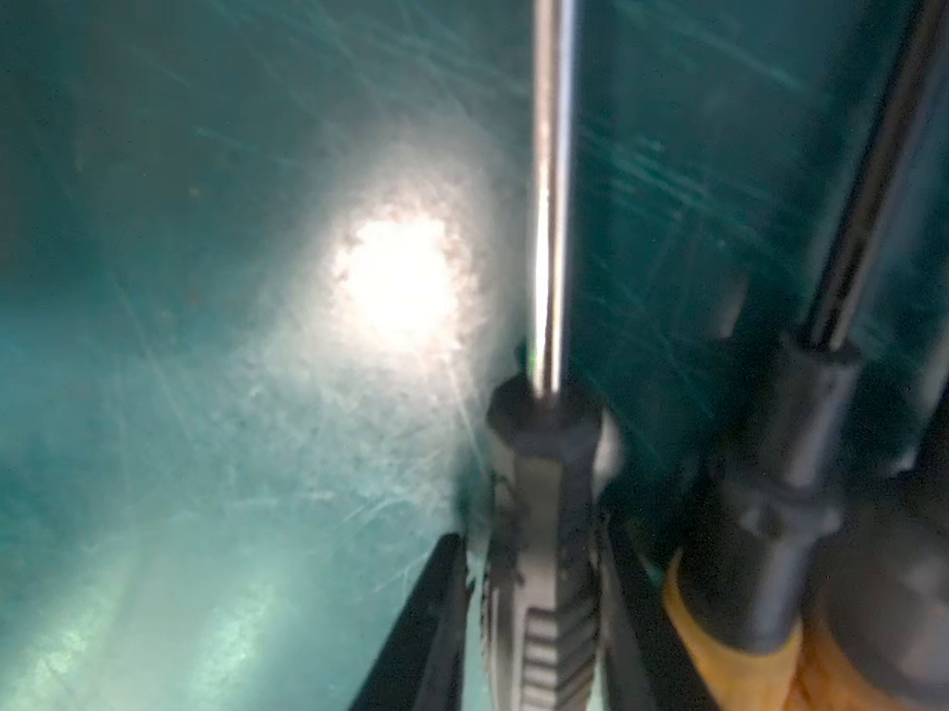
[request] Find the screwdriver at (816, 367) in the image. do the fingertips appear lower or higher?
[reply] lower
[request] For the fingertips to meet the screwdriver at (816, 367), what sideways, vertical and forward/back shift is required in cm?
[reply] right by 2.9 cm, up by 5.3 cm, back by 1.2 cm
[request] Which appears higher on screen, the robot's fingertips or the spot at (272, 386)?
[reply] the spot at (272, 386)
